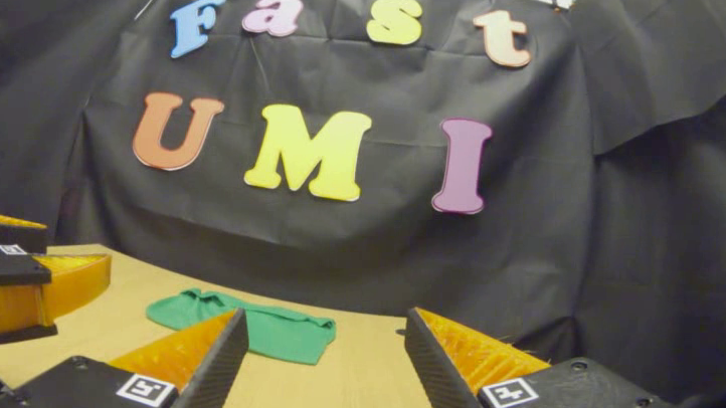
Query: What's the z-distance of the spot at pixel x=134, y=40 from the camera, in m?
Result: It's 0.920 m away.
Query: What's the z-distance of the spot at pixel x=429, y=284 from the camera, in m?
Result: It's 0.935 m away.
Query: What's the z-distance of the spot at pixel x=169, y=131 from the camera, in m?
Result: It's 0.930 m away.
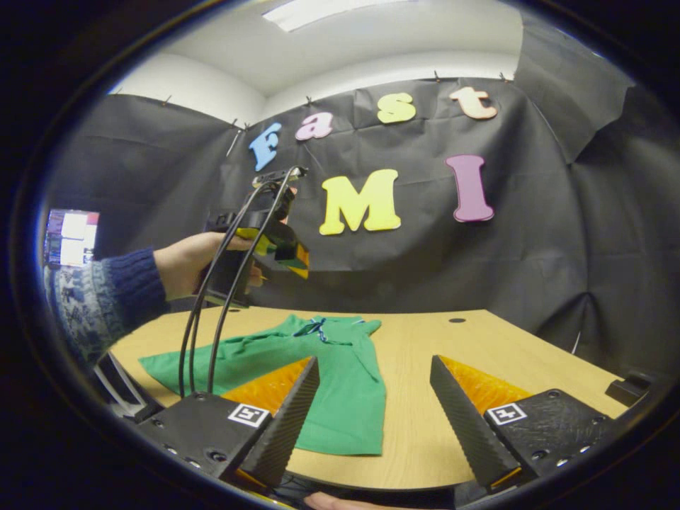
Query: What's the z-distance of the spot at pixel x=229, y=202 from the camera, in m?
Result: It's 1.212 m away.
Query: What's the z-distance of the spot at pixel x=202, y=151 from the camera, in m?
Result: It's 1.153 m away.
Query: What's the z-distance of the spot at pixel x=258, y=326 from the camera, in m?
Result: It's 0.661 m away.
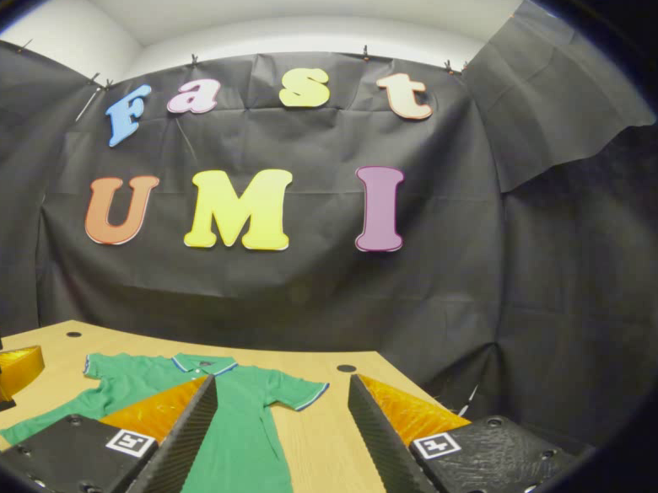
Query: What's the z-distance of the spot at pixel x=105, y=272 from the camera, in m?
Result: It's 0.564 m away.
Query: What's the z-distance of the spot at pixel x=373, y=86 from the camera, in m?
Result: It's 0.654 m away.
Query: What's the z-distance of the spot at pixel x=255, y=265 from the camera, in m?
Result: It's 0.632 m away.
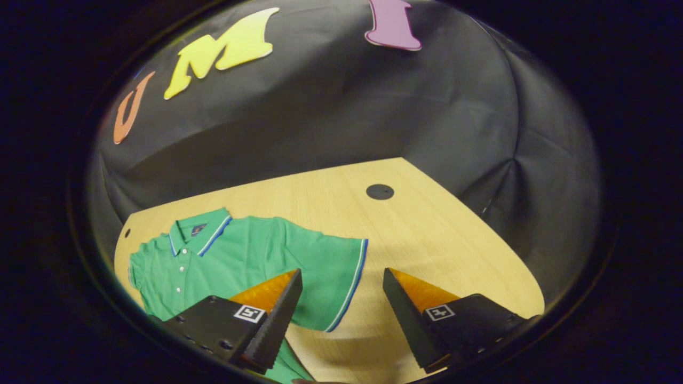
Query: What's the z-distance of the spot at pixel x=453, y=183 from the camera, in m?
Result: It's 0.504 m away.
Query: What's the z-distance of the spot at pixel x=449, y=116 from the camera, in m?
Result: It's 0.347 m away.
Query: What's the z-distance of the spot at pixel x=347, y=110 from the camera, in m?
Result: It's 0.338 m away.
